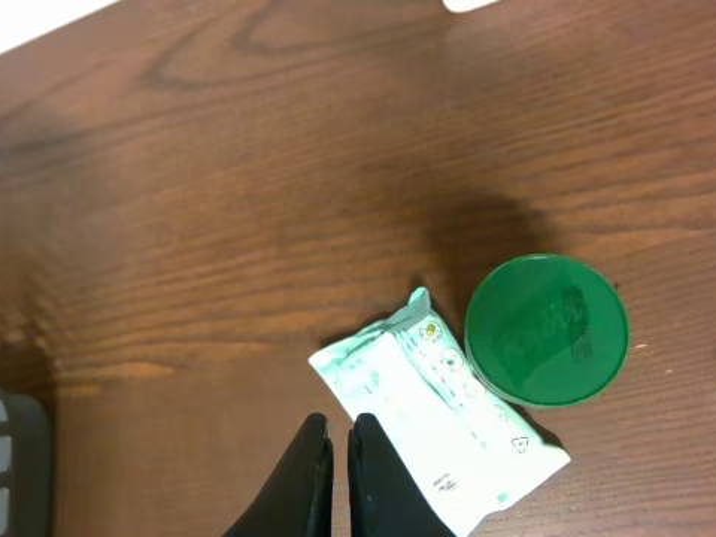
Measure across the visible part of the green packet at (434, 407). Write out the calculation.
Physical size ≈ 12.6 cm
Endpoints: (366, 327), (515, 502)
Size in the image = √((515 - 366)² + (502 - 327)²) = 230 px
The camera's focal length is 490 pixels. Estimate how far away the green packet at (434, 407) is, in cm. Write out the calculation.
Depth = focal length × physical size / size in the image = 490 × 12.6 / 230 = 26.8 cm
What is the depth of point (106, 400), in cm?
35.2
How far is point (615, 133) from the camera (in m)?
0.297
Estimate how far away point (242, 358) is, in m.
0.331
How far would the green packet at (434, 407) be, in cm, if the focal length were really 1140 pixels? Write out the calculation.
Depth = focal length × physical size / size in the image = 1140 × 12.6 / 230 = 62.5 cm
